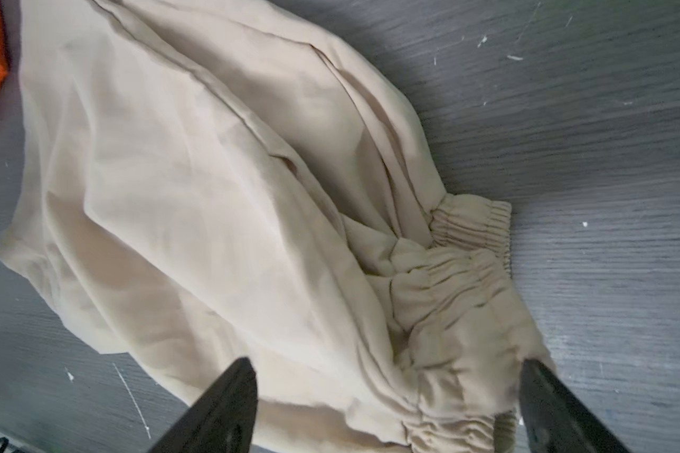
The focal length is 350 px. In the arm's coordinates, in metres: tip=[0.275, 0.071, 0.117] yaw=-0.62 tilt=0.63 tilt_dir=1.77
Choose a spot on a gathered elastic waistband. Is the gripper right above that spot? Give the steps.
Gathered elastic waistband: at (469, 232)
Spot straight below the gripper: (450, 299)
Offset right in the image: about -0.001 m
Offset up in the image: about 0.020 m
Image right, in the arm's axes = (cos(yaw), sin(yaw)) = (cos(-0.62), sin(-0.62)) = (0.814, -0.581)
Image up, in the arm's axes = (-sin(yaw), cos(yaw)) = (0.581, 0.814)
Move = offset right * image right + offset up * image up = -0.001 * (0.814, -0.581) + 0.020 * (0.581, 0.814) = (0.011, 0.017) m
Target = tip + move = (0.275, 0.071) + (0.011, 0.017) = (0.286, 0.088) m
Distance to move = sqrt(0.011^2 + 0.017^2) = 0.02025 m
Lined up (within 0.02 m)? 0.02025 >= 0.02, so no
